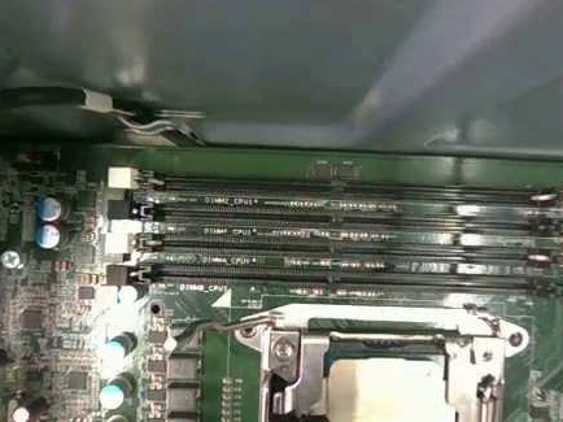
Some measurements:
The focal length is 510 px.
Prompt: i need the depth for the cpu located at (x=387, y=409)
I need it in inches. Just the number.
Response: 6.8

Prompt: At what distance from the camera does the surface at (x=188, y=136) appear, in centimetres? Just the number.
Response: 17.9

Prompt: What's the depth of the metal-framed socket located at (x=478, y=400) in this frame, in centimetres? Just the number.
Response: 17.6

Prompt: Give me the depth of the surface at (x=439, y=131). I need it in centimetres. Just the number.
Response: 15.6

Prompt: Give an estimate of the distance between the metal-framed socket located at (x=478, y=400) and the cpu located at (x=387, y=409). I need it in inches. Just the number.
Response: 1.3

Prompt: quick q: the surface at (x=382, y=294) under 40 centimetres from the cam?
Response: yes

